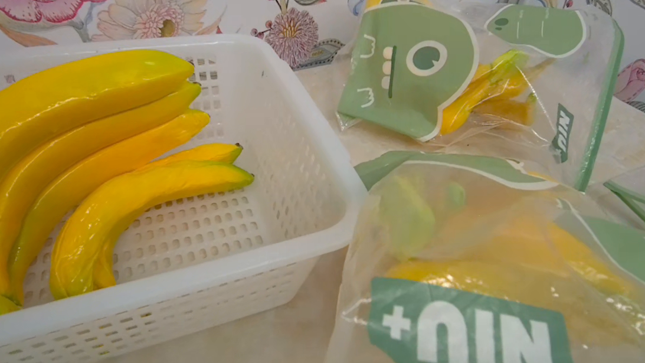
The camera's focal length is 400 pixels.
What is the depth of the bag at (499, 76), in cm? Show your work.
Actual size ≈ 28.4 cm
Edges: (356, 38), (609, 105)
Size in pixels = √((609 - 356)² + (105 - 38)²) = 262 px
Distance from the camera = focal length × actual size / size in pixels = 400 × 28.4 / 262 = 43.4 cm
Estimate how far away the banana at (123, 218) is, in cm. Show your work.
Actual size ≈ 13.3 cm
Edges: (50, 268), (209, 161)
Size in pixels = √((209 - 50)² + (268 - 161)²) = 192 px
Distance from the camera = focal length × actual size / size in pixels = 400 × 13.3 / 192 = 27.7 cm
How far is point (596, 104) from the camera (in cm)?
42.7
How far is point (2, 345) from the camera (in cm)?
16.7
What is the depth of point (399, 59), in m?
0.444
